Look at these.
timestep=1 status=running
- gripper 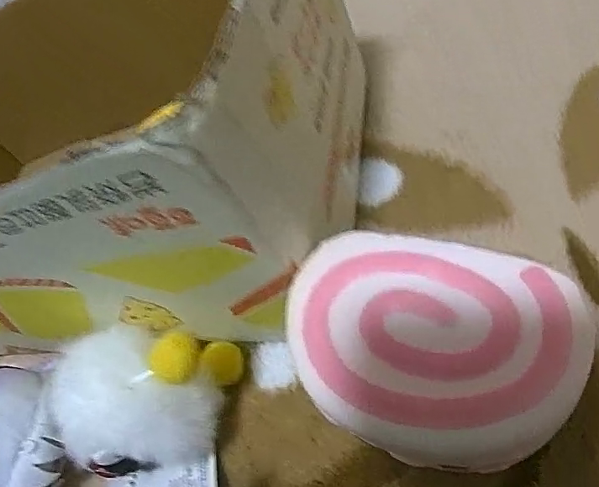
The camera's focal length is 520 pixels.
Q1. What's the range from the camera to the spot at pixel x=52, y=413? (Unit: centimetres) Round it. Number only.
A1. 16

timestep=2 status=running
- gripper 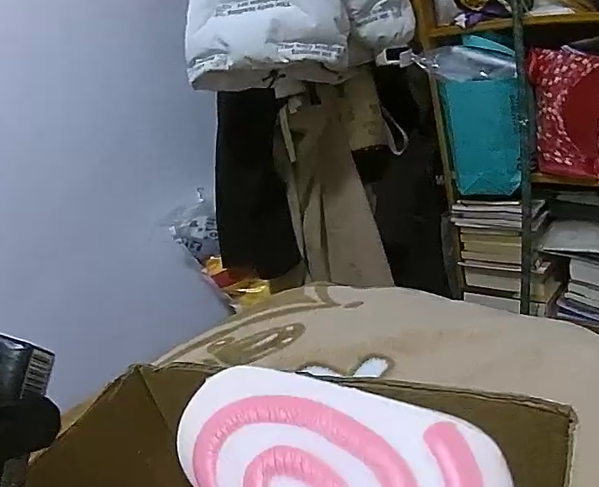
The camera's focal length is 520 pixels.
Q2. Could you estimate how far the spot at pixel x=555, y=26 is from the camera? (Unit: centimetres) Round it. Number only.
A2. 85

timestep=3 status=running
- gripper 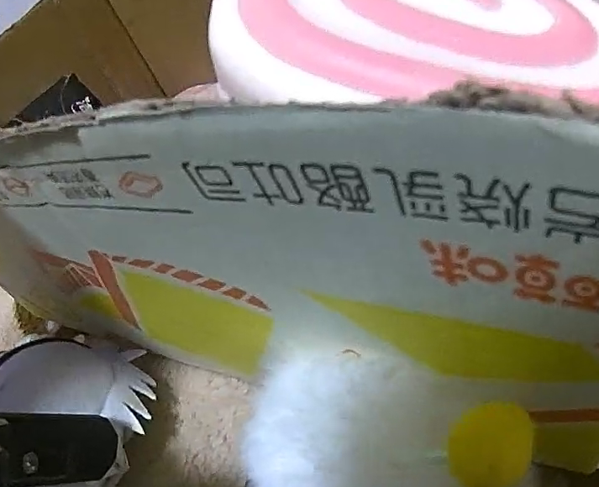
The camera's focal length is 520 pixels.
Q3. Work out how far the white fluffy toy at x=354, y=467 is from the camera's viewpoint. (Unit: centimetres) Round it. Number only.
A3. 9

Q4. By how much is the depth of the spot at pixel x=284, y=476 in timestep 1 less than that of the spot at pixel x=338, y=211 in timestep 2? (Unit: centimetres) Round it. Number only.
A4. 104

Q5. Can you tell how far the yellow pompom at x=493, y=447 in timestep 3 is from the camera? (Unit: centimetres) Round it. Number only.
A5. 8

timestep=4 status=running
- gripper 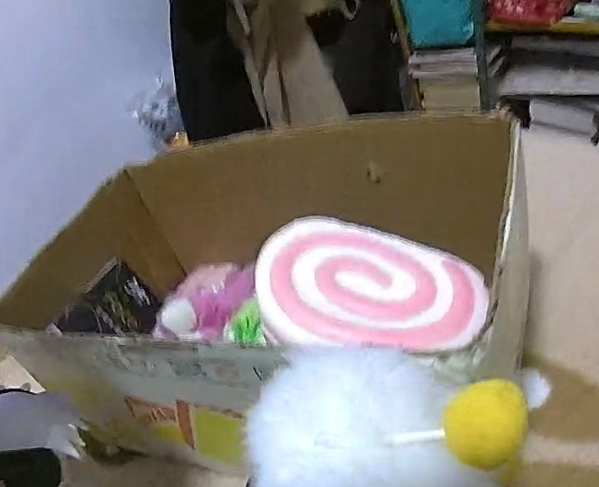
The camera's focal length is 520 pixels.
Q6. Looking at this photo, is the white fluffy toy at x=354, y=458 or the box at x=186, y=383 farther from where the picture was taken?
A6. box

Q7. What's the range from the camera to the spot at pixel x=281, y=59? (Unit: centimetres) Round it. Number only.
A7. 118

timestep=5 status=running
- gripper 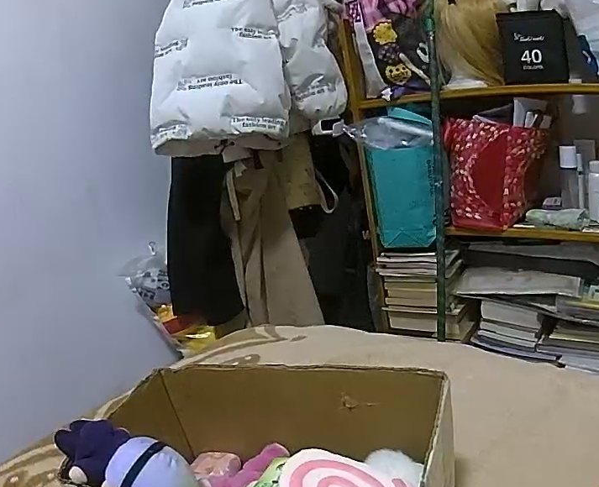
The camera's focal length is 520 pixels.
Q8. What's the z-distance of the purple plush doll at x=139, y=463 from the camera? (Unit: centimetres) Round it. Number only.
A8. 29

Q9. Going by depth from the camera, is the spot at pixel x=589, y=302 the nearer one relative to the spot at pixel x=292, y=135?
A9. Yes

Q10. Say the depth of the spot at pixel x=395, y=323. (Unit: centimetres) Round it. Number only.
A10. 130

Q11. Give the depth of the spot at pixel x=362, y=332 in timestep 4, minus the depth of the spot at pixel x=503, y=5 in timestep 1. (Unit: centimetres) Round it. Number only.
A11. -13

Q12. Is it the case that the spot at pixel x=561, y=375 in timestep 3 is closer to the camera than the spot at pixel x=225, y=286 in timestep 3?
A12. Yes

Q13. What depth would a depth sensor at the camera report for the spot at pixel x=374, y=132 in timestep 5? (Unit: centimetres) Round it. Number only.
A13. 117

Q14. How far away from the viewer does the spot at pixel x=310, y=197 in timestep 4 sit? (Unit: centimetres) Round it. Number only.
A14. 29

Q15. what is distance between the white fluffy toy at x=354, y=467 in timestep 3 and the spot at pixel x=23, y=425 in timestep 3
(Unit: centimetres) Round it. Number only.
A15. 8

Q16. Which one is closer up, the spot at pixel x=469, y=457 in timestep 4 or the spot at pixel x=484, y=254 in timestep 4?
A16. spot at pixel x=469, y=457 in timestep 4

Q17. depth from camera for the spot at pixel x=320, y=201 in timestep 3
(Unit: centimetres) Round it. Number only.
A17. 7

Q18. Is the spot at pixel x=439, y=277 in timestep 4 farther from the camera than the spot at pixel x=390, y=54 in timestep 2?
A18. No

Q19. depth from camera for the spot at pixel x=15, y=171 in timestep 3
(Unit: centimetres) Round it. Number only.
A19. 9

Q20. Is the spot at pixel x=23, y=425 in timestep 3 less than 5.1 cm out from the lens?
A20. No

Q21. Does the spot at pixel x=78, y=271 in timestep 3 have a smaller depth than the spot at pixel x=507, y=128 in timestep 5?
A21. Yes

